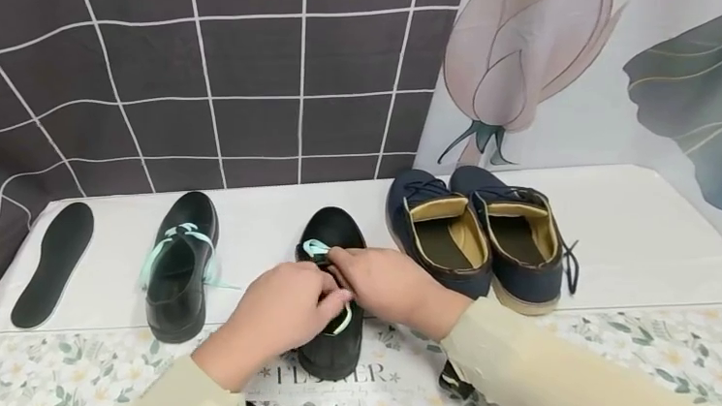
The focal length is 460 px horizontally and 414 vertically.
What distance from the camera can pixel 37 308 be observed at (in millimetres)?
549

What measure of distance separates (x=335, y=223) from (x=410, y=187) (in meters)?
0.125

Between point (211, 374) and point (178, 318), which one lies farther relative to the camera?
point (178, 318)

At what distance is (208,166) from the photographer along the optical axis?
2.317 feet

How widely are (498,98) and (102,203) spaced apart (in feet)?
2.072

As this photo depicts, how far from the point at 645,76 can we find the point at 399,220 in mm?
383

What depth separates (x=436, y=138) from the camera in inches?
28.43

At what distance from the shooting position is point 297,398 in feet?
1.694

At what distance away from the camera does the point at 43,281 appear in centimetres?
58.0

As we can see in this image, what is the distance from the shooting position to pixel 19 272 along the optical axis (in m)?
0.582

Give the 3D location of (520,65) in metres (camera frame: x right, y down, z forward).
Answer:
(0.196, -0.194, 0.625)

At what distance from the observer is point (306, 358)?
52.8cm

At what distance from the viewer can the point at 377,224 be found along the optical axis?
0.685 m

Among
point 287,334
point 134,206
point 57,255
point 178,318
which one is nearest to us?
point 287,334

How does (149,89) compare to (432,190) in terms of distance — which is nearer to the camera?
(149,89)

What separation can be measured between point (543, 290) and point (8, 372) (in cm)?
64.5

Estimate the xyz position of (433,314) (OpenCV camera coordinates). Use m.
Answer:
(0.065, 0.118, 0.468)

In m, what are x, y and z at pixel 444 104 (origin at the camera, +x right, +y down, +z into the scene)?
(0.115, -0.155, 0.677)

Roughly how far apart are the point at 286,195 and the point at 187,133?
0.189 m

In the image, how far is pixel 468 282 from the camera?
57.2 centimetres

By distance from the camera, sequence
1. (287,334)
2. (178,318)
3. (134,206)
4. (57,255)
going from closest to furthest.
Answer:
(287,334), (178,318), (57,255), (134,206)

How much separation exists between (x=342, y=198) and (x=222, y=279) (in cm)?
22.8
